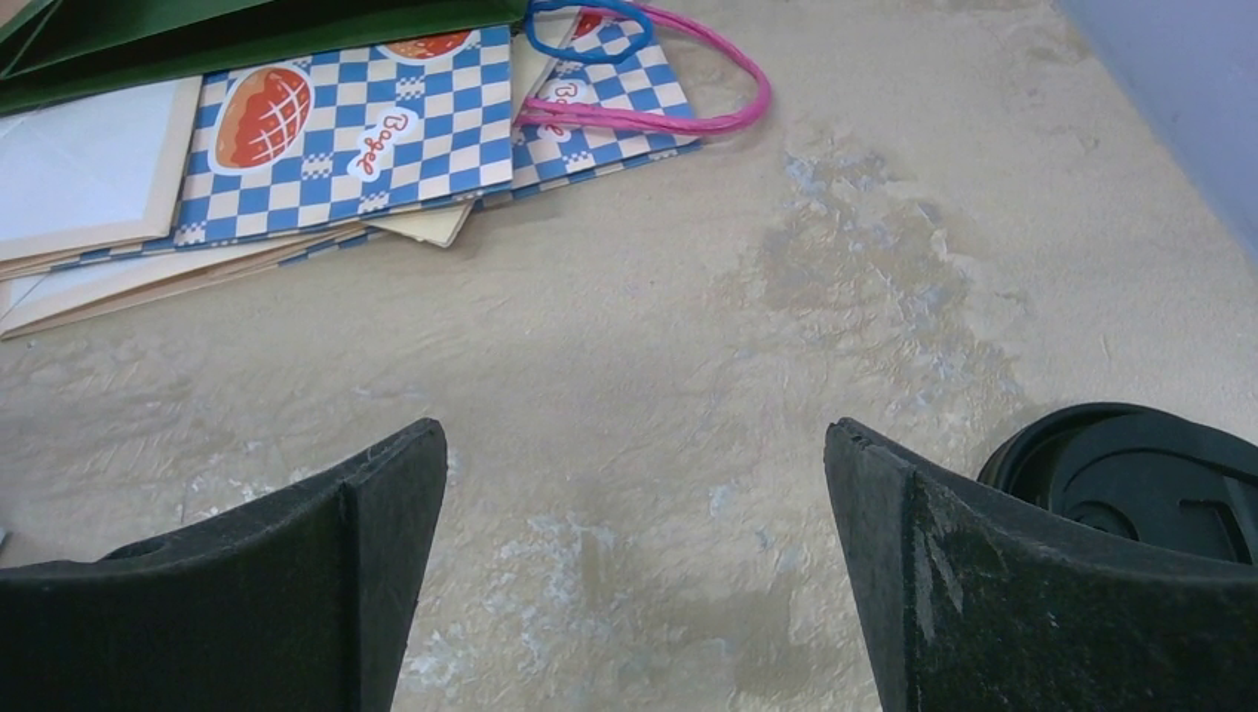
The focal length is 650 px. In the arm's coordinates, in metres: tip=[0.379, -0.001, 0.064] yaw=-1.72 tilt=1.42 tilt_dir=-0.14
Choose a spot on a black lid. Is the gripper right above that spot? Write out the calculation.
Black lid: at (1143, 467)
Spot straight below the gripper: (645, 509)
Gap right in the picture ≈ 0.139 m
Gap up in the picture ≈ 0.002 m
Picture right, in the arm's axes = (cos(yaw), sin(yaw)) = (cos(-1.72), sin(-1.72)) = (-0.149, -0.989)
Picture up, in the arm's axes = (-sin(yaw), cos(yaw)) = (0.989, -0.149)
Move = gap right × picture right + gap up × picture up = 0.139 × (-0.149, -0.989) + 0.002 × (0.989, -0.149) = (-0.019, -0.138) m
Goal = tip + move = (0.379, -0.001) + (-0.019, -0.138) = (0.360, -0.139) m
Distance to move = √((-0.019)² + (-0.138)²) = 0.139 m
Lined up (within 0.02 m)? 0.139 ≥ 0.02, so no
